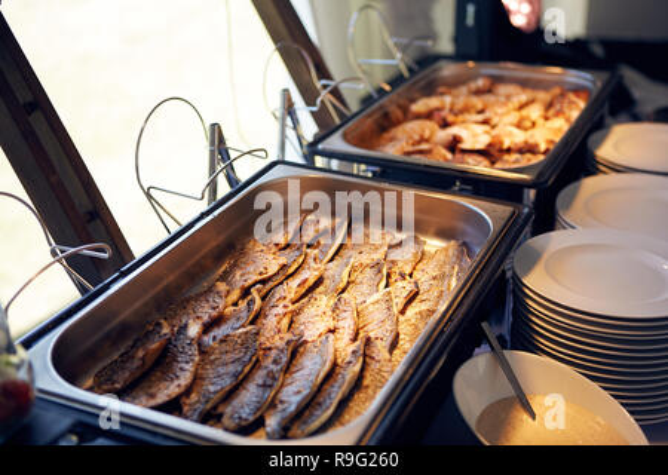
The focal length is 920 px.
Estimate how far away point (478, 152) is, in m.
1.253
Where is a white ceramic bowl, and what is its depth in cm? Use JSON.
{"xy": [535, 382], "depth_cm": 84.6}
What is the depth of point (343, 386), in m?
0.804
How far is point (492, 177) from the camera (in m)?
1.071
